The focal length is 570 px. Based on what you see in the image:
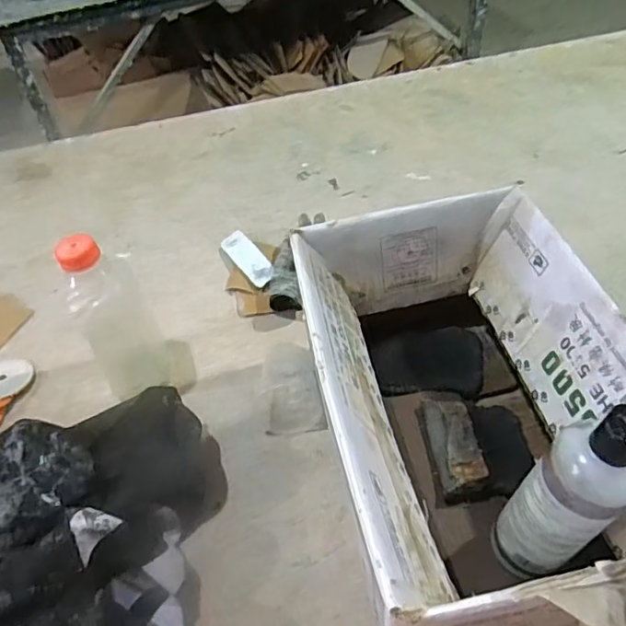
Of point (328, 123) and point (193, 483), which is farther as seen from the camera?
point (328, 123)

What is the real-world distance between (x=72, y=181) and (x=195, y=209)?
25.3 centimetres

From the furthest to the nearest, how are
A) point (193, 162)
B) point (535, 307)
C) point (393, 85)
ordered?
point (393, 85) > point (193, 162) > point (535, 307)

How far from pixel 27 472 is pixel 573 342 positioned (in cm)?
49.8

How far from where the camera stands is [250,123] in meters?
1.07

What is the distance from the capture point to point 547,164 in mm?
900

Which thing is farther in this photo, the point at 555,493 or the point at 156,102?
the point at 156,102

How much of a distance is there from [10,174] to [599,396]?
1.04m

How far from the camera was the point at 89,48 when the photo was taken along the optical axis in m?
2.06

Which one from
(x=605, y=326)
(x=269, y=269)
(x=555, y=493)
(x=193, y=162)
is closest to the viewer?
(x=555, y=493)

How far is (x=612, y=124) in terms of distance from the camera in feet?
3.15

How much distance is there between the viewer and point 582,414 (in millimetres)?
485

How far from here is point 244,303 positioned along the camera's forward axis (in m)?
0.78

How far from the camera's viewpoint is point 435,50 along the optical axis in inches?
81.60

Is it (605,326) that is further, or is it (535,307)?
(535,307)

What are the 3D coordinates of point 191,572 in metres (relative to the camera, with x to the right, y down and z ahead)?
(-0.119, 0.253, 0.551)

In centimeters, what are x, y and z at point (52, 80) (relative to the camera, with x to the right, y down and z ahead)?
(-94.6, -84.2, 205.0)

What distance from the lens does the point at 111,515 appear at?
1.666ft

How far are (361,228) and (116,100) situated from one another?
5.718 ft

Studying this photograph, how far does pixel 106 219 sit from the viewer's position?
0.93 meters

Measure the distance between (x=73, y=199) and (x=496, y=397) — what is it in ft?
2.50

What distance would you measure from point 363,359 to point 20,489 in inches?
13.00

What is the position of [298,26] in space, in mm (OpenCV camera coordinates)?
(-54, -1082, 2135)
